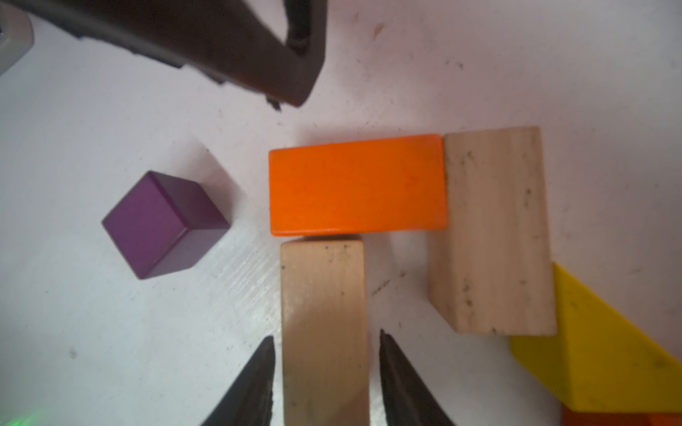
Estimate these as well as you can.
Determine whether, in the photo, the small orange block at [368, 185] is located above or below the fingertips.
In the photo, the small orange block at [368, 185] is above the fingertips.
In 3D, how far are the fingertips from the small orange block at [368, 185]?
6.2 centimeters, roughly.
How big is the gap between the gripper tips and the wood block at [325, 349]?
About 1.8 centimeters straight-line.
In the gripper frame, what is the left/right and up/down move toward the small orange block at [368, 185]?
It's 1.2 centimeters to the right and 5.9 centimeters up in the gripper's frame.
